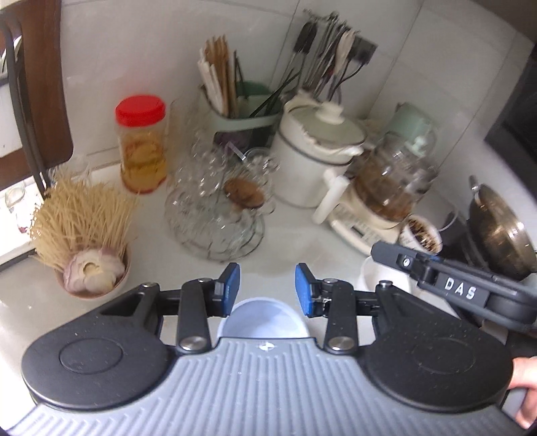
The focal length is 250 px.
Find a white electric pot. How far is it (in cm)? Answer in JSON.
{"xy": [315, 140], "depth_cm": 43.6}
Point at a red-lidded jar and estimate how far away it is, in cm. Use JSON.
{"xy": [140, 115], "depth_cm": 35.6}
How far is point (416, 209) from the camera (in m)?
0.720
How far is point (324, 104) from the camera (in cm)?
45.9
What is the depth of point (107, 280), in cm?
25.0
